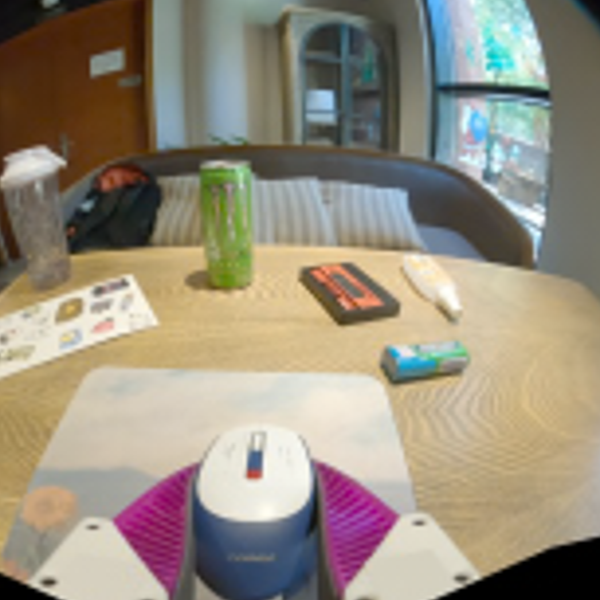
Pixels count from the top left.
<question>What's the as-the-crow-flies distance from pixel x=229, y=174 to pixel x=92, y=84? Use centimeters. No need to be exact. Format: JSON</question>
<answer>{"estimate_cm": 303}</answer>
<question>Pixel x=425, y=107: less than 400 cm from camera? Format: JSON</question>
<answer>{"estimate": true}</answer>
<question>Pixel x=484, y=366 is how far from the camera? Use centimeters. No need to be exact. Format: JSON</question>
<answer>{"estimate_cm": 31}</answer>
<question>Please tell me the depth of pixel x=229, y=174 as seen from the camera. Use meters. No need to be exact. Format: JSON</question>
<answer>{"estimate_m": 0.35}</answer>
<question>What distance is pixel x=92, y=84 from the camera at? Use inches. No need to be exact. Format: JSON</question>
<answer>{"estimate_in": 84}</answer>
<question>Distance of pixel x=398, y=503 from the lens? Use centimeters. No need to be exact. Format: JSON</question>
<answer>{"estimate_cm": 18}</answer>
